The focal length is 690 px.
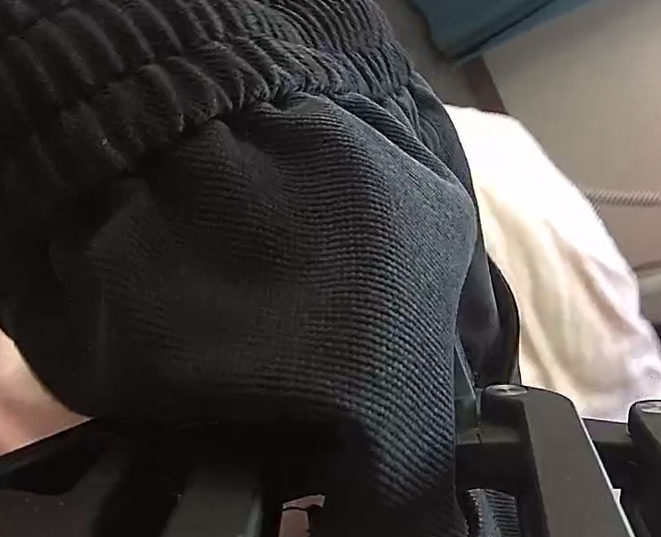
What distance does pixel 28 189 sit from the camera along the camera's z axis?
0.277 feet

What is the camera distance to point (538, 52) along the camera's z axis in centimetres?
169.8

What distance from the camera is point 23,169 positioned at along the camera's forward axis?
84 mm

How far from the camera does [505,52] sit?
175.2cm

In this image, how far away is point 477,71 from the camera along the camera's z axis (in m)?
1.79

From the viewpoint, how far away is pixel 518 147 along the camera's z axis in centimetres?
57.8

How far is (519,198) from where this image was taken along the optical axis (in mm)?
518
